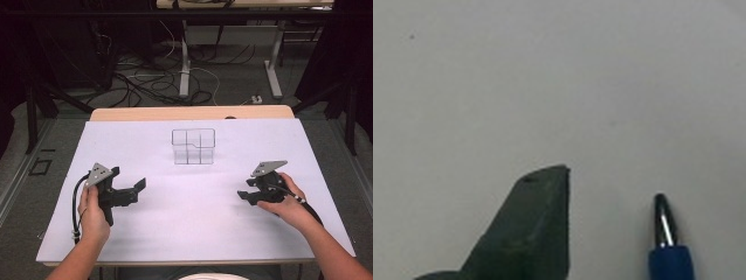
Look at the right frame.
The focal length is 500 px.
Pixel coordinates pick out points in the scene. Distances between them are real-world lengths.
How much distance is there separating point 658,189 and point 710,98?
0.04 metres

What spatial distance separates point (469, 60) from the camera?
16.9 cm

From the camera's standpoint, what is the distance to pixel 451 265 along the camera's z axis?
13.8cm

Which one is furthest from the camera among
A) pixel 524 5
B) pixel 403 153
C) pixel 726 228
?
pixel 524 5

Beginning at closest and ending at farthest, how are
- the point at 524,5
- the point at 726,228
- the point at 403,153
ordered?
1. the point at 726,228
2. the point at 403,153
3. the point at 524,5

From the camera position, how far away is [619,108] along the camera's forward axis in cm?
15.4

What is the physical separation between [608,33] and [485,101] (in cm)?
4.7

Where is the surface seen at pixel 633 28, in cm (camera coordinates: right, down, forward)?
(2.6, -3.8, 16.8)

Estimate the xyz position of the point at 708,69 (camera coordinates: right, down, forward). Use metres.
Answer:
(0.049, -0.023, 0.157)

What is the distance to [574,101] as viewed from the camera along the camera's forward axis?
157 mm

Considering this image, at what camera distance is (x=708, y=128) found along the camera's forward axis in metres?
0.15

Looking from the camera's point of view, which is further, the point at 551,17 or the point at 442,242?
the point at 551,17

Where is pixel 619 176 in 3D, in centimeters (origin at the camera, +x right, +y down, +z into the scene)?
(1.8, 1.1, 14.3)

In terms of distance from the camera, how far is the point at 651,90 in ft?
0.51

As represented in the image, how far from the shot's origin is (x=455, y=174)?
0.493 ft

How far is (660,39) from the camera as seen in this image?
16.5 centimetres

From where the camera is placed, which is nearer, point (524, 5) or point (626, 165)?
point (626, 165)

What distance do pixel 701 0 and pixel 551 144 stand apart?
74 mm

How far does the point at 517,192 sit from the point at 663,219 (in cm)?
5.7

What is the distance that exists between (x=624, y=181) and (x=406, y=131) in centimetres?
6.9

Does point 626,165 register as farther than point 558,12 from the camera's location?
No

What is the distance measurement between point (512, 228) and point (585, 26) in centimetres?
10.8

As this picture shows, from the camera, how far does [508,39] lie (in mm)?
171
